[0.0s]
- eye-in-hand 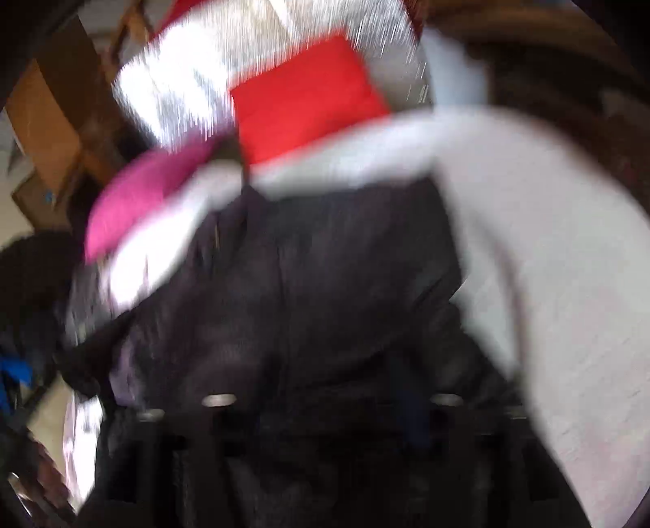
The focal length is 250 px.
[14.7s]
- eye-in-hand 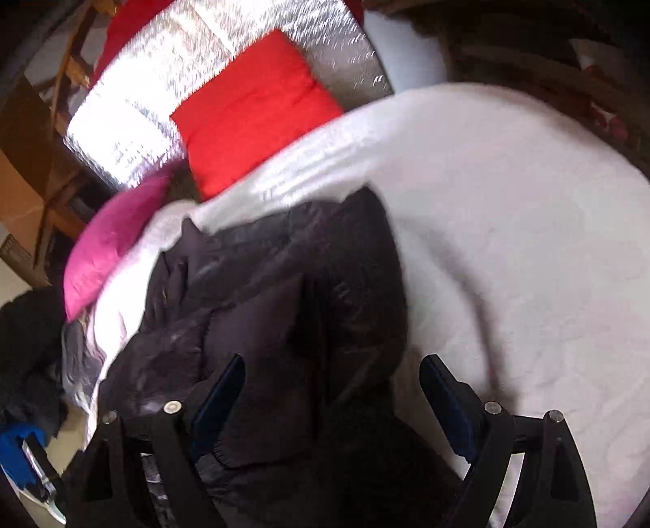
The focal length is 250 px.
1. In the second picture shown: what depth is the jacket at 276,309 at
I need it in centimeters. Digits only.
13.2
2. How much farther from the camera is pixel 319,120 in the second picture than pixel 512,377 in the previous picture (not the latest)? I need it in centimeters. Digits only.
32.4
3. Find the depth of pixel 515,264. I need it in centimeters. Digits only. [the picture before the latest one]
16.6
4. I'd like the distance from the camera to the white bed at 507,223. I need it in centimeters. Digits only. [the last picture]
13.9
